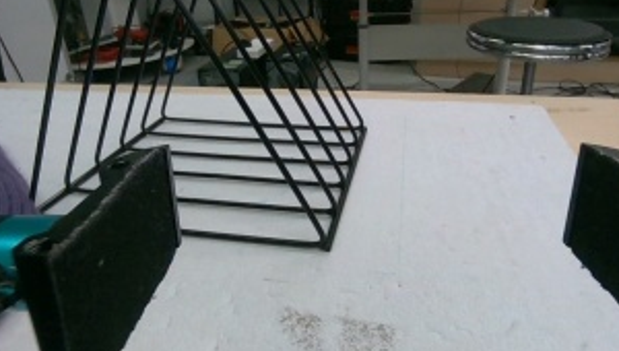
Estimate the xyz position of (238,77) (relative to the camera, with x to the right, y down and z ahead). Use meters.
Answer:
(-0.259, -0.360, 1.629)

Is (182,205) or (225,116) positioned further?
(225,116)

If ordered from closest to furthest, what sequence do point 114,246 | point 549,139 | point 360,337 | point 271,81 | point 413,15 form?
point 114,246 → point 360,337 → point 549,139 → point 271,81 → point 413,15

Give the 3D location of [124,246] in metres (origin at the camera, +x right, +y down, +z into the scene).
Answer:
(-0.031, 0.012, 0.076)

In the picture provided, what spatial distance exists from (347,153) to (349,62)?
2672 millimetres

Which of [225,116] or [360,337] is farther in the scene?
[225,116]

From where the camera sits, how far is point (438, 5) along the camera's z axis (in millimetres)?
2330

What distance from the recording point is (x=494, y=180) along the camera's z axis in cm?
29.5

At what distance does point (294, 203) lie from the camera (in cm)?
28.5

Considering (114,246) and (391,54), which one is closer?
(114,246)

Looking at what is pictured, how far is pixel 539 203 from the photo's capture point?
27.0cm

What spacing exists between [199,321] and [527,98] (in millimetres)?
419

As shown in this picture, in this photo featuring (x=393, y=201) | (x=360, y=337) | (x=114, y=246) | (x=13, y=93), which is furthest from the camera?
(x=13, y=93)

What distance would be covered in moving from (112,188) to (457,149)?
301mm

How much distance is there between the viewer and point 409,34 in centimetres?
179.0

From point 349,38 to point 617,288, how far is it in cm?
292.9

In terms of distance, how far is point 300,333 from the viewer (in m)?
0.197

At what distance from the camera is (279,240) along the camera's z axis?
249 mm

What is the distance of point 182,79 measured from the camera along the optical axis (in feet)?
9.133

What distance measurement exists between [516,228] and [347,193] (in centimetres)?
10.1

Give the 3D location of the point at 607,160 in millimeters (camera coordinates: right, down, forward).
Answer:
(56, -3, 83)

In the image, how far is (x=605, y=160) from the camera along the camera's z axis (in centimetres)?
8.3

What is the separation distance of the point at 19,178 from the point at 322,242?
0.207 m
